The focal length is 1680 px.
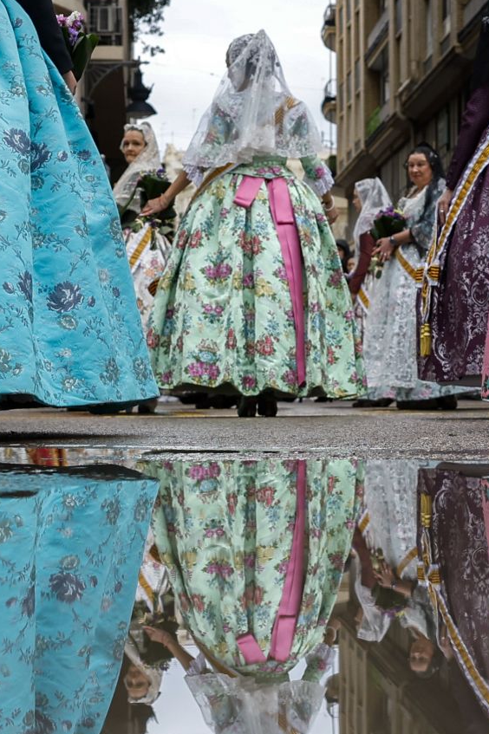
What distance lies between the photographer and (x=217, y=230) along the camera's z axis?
905cm

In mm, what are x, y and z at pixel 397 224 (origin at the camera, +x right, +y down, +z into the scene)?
(1174, -1089, 12927)

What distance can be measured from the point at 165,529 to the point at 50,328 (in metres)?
2.42

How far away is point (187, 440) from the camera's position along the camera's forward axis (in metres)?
4.47

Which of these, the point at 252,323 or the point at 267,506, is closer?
the point at 267,506

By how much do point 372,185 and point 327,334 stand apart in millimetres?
6564

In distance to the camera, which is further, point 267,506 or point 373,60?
point 373,60

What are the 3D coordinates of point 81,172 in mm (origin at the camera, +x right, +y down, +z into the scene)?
(-463, -556, 4844)

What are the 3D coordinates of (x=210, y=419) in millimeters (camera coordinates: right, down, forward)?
(-145, 225, 7160)

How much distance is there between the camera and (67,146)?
4801mm

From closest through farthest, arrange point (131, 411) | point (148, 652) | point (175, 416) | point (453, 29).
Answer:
point (148, 652) → point (175, 416) → point (131, 411) → point (453, 29)

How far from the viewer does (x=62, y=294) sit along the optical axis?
4.63 m

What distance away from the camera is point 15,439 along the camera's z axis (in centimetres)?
467

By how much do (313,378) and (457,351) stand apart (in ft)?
2.54

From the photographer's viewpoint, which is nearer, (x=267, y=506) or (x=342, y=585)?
(x=342, y=585)

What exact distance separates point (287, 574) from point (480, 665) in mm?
630

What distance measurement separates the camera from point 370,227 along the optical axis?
13.3m

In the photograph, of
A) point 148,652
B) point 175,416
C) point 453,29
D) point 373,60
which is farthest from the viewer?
point 373,60

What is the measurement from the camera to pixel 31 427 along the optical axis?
19.2 ft

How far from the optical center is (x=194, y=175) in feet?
30.3

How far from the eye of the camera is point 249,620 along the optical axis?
1.51 m

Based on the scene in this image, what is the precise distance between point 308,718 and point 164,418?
22.1 feet

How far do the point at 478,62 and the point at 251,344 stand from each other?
2424 mm
